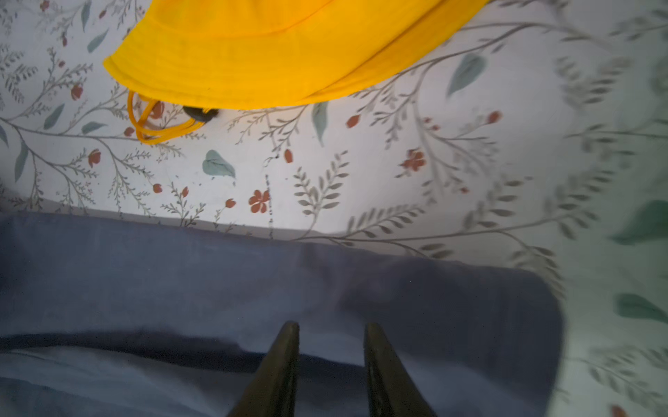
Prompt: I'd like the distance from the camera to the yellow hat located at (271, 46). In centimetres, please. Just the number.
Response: 16.2

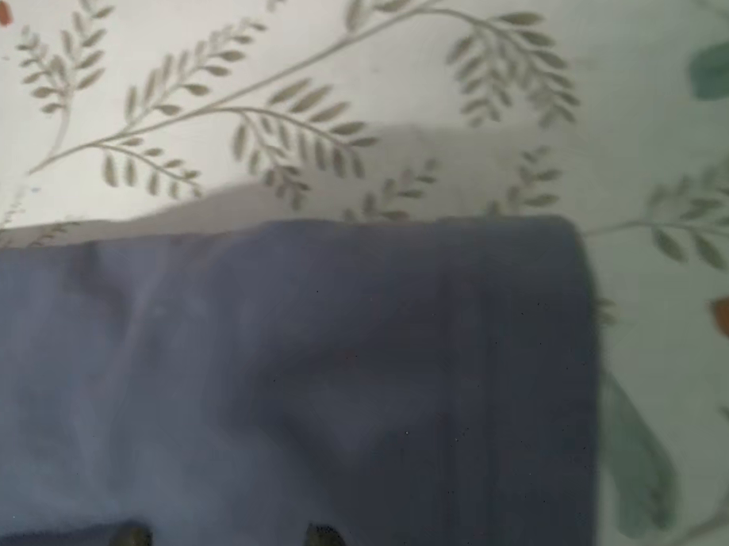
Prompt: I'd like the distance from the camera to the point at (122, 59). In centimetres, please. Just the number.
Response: 15.1

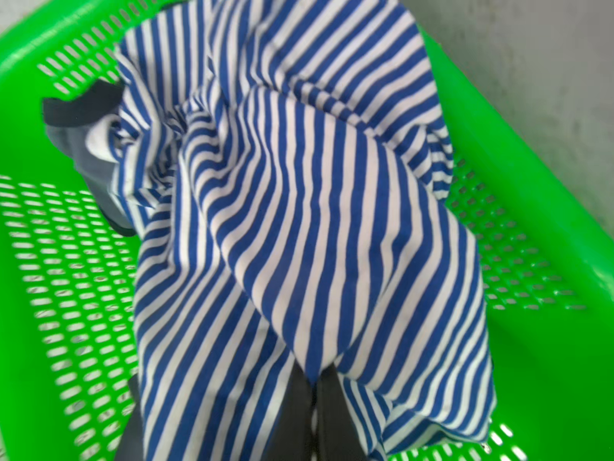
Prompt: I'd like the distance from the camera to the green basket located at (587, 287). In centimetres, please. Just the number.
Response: 10.5

